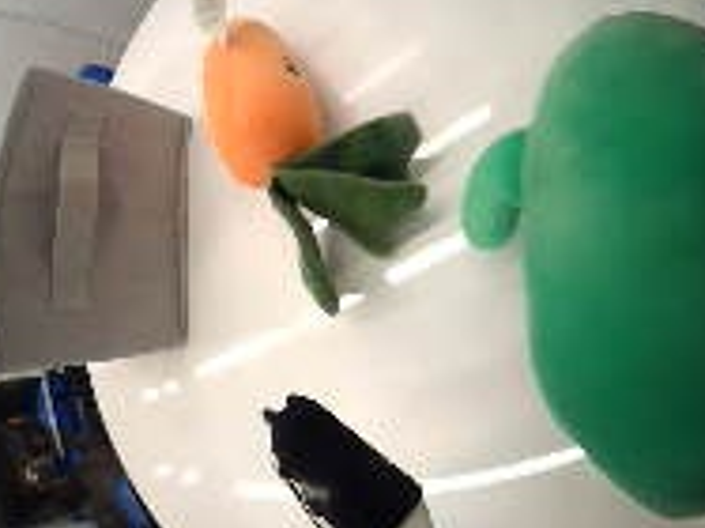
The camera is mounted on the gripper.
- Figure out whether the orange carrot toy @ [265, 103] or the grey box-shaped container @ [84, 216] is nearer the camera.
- The closer one is the orange carrot toy.
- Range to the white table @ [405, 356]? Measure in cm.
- 13.0 cm.
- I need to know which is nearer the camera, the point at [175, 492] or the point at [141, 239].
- The point at [141, 239], by the look of it.
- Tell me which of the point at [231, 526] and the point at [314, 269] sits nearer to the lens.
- I'd say the point at [314, 269].
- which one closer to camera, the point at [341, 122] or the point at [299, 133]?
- I'd say the point at [299, 133].
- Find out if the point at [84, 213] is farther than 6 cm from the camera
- Yes.
